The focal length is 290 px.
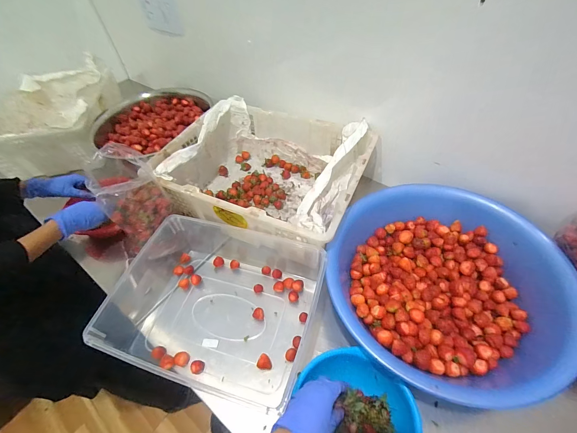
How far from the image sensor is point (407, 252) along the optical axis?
622 mm

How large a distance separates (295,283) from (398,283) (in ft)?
0.681

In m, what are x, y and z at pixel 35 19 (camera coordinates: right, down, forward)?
(-0.905, -0.705, 1.040)

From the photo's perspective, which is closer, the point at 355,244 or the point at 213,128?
the point at 355,244

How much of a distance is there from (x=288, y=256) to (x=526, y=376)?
460 mm

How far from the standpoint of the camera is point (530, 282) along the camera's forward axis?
0.547 meters

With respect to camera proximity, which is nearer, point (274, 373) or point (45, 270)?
point (274, 373)

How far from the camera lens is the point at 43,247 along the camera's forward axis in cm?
58.7

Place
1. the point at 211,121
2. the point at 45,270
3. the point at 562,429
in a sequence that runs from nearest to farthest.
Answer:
the point at 562,429 < the point at 211,121 < the point at 45,270

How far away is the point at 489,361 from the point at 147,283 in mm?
667

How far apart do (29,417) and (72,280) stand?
53.3cm

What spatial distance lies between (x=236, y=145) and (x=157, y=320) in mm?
546

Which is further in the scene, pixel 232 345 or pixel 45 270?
pixel 45 270

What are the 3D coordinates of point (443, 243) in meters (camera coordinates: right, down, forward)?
(0.334, 0.059, 0.624)

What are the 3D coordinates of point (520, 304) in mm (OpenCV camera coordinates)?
(440, 166, 551)

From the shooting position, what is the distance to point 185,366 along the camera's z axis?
542 millimetres

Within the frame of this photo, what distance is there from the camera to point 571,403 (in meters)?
0.503

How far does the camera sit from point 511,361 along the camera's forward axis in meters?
0.484

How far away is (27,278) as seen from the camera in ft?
3.290

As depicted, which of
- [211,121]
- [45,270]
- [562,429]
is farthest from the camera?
[45,270]

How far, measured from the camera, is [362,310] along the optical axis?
0.526m

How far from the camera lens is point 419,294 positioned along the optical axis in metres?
0.557

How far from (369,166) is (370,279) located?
1.209 feet
